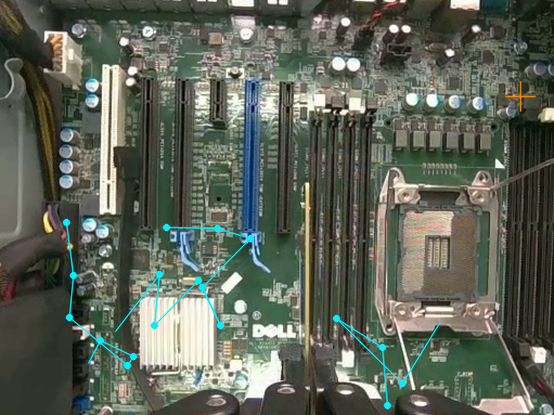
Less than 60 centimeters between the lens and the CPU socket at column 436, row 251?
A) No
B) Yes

B) Yes

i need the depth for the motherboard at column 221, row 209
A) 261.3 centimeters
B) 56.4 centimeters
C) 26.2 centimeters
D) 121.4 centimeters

C) 26.2 centimeters

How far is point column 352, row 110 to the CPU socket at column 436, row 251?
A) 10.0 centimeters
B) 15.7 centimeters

A) 10.0 centimeters

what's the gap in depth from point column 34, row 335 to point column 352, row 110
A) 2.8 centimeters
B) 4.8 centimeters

B) 4.8 centimeters

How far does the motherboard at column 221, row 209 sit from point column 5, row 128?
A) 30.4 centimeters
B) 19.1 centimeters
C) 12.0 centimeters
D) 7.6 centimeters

C) 12.0 centimeters

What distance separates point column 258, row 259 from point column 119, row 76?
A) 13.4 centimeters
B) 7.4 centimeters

A) 13.4 centimeters

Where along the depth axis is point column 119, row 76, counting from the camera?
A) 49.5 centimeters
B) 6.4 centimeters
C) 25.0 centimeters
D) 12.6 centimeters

C) 25.0 centimeters

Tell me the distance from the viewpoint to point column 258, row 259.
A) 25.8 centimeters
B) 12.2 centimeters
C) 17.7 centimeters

A) 25.8 centimeters

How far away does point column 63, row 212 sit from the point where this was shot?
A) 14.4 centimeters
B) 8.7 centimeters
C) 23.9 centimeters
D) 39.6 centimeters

C) 23.9 centimeters

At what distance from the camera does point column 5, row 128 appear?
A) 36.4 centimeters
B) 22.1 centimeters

B) 22.1 centimeters

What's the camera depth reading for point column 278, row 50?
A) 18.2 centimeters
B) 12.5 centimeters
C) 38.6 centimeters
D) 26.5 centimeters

D) 26.5 centimeters

